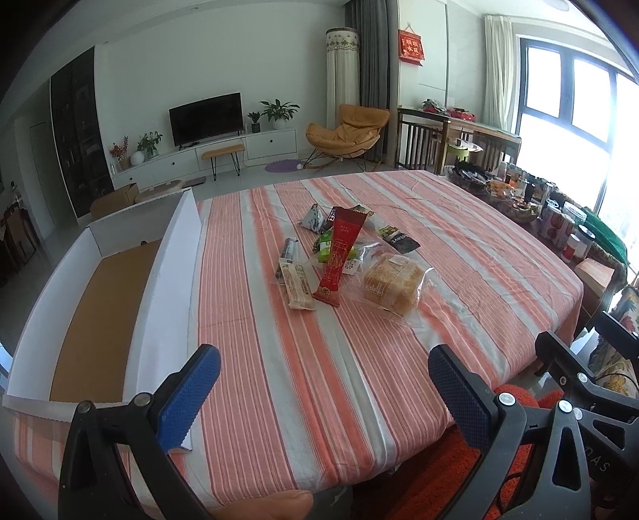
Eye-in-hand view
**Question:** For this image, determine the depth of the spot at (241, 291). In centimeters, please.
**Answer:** Its depth is about 36.4 centimeters.

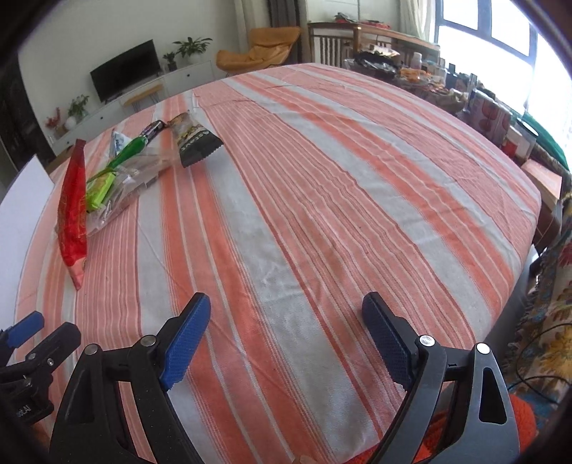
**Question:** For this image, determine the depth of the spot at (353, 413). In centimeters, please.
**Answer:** Its depth is about 8.0 centimeters.

